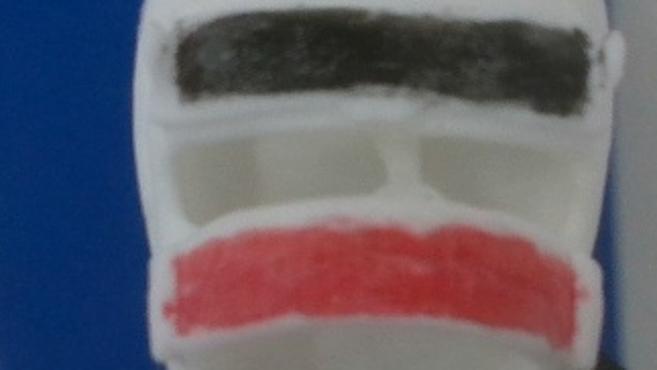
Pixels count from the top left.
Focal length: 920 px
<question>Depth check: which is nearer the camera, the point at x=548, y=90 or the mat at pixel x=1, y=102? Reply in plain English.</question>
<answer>Closer: the point at x=548, y=90</answer>
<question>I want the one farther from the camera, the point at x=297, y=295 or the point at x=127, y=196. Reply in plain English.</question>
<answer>The point at x=127, y=196 is the more distant one.</answer>
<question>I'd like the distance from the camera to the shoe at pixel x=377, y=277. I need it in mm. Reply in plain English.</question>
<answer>It's about 85 millimeters away.</answer>
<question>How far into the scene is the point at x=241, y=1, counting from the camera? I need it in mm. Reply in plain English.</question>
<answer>Around 91 millimeters.</answer>
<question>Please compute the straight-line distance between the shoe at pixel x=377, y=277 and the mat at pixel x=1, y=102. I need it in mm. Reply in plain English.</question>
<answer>The distance is about 76 millimeters.</answer>
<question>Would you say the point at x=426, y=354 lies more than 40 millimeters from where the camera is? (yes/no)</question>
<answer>yes</answer>
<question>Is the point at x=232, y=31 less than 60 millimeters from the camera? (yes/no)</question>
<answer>no</answer>
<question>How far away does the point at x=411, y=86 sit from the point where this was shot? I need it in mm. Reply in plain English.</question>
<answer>Somewhere near 90 millimeters.</answer>
